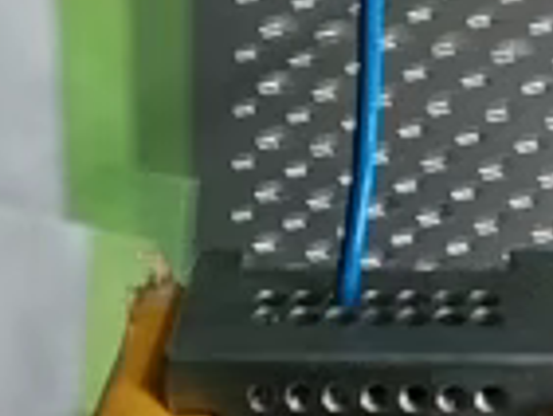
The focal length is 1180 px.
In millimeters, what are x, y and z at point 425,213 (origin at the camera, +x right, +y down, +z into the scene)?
(52, 2, 407)

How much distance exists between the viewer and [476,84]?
385 mm

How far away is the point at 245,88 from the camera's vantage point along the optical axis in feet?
1.346

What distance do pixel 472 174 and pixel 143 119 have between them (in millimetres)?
120

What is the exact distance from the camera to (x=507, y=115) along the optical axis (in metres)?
0.385

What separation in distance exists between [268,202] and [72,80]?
3.29 inches

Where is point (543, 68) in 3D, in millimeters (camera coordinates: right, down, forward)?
(86, -45, 374)

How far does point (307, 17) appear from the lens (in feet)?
1.292

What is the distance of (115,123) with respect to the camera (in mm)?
432

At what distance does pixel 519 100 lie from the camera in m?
0.380

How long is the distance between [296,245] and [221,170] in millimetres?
38

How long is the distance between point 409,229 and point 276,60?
7.5 cm

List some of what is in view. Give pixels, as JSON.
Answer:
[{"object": "connector", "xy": [386, 327]}, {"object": "blue cable", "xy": [378, 25]}]

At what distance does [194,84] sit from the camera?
0.416 m

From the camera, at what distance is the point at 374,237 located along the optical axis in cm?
41.5
